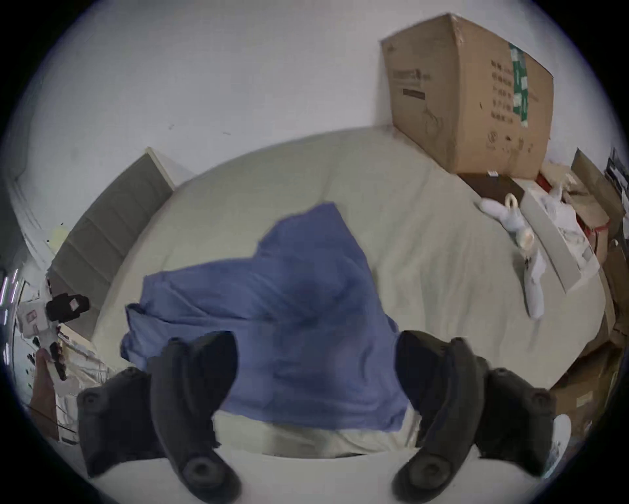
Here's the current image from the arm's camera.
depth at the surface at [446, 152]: 17.0in
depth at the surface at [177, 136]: 31.9in
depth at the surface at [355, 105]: 30.1in
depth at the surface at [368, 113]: 31.3in
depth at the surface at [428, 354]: 2.4in
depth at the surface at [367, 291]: 10.7in
